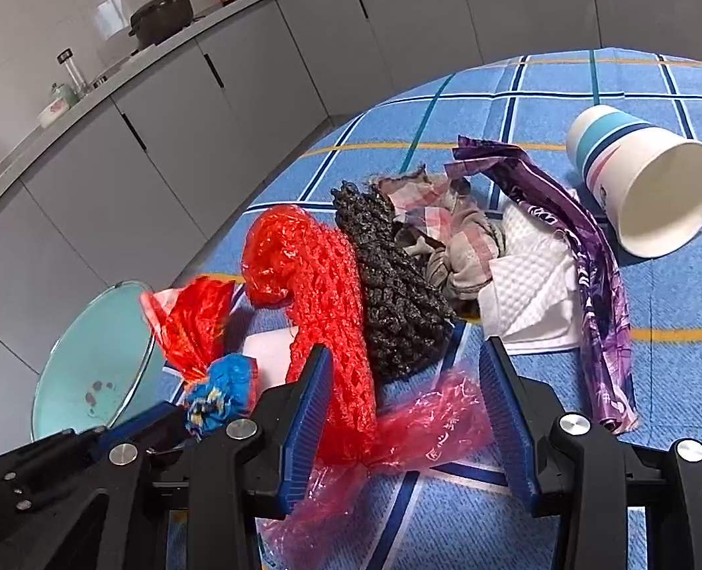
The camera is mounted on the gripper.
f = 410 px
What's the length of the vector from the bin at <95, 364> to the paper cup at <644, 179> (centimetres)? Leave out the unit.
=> 56.6
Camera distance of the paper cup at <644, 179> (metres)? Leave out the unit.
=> 0.150
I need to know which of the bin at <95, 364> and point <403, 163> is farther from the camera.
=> bin at <95, 364>
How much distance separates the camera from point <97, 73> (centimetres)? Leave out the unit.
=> 139.2
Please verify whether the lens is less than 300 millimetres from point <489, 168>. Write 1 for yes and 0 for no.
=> 1
